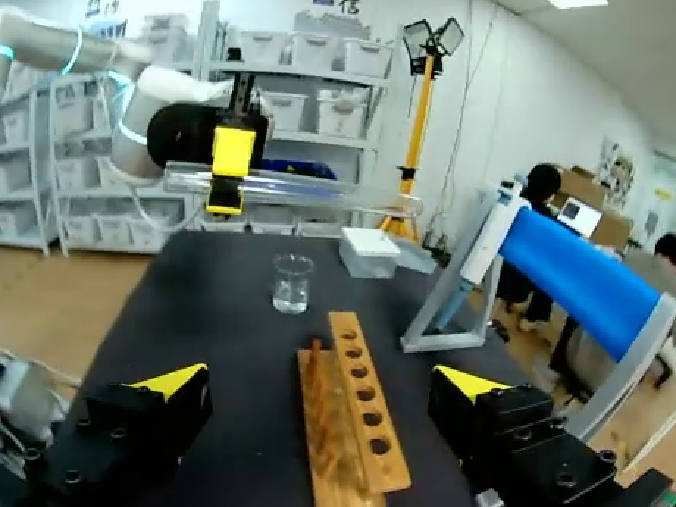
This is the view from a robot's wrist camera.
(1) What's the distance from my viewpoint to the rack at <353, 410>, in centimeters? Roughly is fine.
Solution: 26 centimeters
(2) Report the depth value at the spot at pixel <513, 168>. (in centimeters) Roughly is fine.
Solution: 270 centimeters
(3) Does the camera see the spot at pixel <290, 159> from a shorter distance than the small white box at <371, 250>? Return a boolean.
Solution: false
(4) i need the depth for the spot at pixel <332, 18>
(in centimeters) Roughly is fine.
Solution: 190 centimeters
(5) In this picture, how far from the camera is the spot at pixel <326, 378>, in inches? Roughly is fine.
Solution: 13 inches
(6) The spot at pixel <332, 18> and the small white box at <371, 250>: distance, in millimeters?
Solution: 2200 millimeters
